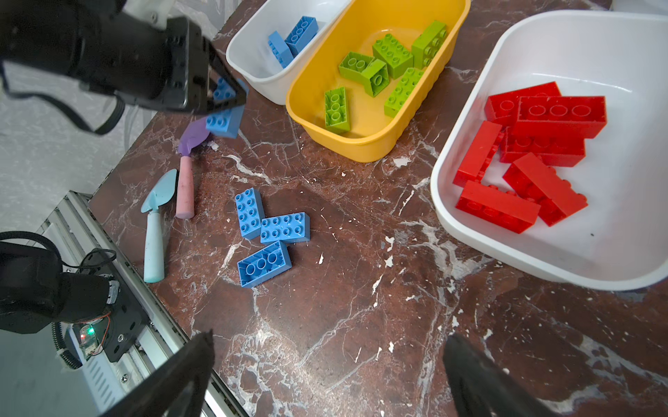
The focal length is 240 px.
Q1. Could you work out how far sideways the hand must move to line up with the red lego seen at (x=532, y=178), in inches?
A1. 7.9 inches right

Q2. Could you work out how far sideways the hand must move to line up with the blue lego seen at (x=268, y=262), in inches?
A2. 2.7 inches left

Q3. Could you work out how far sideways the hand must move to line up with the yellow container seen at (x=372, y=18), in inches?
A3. 3.2 inches right

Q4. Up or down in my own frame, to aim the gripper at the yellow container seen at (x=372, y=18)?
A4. up

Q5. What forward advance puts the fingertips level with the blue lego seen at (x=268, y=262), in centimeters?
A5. 17.9 centimeters

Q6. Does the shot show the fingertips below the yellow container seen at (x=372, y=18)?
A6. yes

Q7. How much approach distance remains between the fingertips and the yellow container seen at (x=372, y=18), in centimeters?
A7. 39.8 centimeters

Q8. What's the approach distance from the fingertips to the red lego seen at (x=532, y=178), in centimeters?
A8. 14.9 centimeters

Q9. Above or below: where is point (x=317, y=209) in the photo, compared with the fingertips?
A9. above

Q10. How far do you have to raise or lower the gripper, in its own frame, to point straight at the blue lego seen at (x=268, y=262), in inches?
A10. 4.1 inches down

